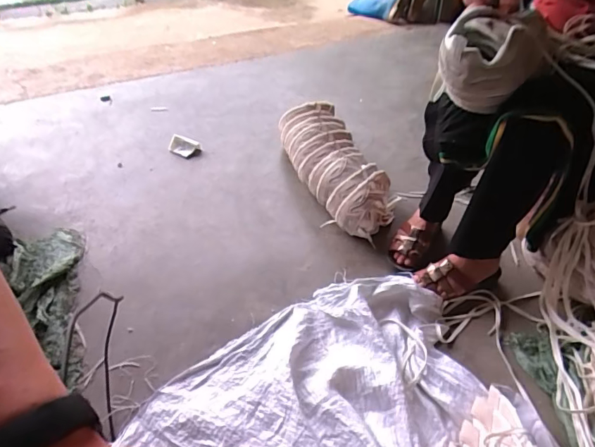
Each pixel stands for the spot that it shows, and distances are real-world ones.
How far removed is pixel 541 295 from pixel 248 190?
0.788 meters

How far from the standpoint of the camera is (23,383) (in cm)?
27.6

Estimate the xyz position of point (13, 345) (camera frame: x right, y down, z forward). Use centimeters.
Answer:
(-17.8, 7.7, 29.3)

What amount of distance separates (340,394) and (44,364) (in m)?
0.633

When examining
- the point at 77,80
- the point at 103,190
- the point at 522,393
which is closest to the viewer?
the point at 522,393

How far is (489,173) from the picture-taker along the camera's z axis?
813 mm

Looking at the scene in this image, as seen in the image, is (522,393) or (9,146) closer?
(522,393)

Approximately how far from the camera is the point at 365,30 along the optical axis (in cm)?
195.2

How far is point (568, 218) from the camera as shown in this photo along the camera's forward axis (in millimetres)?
852

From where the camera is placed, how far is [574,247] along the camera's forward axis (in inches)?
32.61

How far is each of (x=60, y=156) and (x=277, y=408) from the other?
0.982m

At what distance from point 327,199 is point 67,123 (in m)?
0.869

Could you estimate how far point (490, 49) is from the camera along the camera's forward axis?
2.273 ft

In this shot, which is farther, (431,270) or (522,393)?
(431,270)

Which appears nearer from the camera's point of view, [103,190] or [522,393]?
[522,393]

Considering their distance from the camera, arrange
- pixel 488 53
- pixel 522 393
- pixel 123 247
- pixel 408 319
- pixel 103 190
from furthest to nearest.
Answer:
pixel 103 190
pixel 123 247
pixel 408 319
pixel 522 393
pixel 488 53

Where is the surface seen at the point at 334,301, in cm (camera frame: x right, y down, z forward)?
(8.0, 16.8, 95.5)

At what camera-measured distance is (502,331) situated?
0.944 metres

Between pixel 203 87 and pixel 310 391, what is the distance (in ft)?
3.887

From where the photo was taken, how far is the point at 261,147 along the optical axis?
1429 mm

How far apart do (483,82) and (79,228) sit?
3.210 feet

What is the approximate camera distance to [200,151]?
1.370 meters

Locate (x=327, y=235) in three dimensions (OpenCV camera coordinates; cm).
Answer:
(8.0, 3.1, 115.6)
